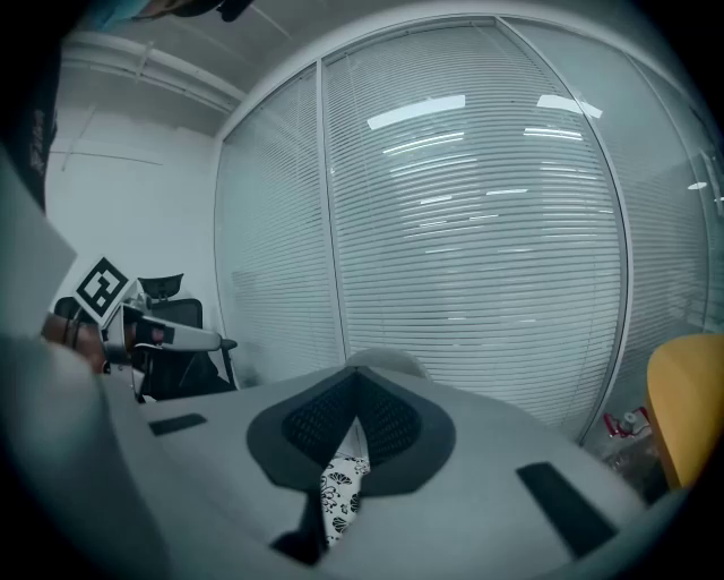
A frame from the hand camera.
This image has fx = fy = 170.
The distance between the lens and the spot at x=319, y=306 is 71 cm.
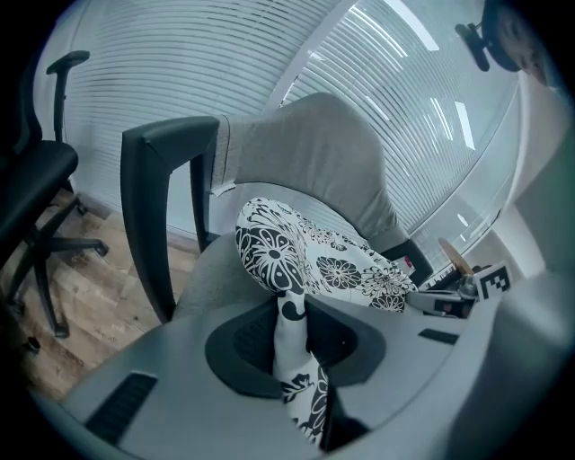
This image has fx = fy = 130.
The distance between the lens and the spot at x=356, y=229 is 40 cm.
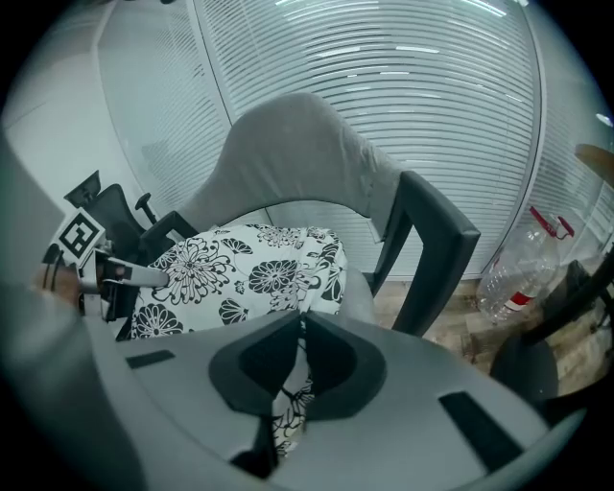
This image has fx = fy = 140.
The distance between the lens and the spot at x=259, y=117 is 28 cm.
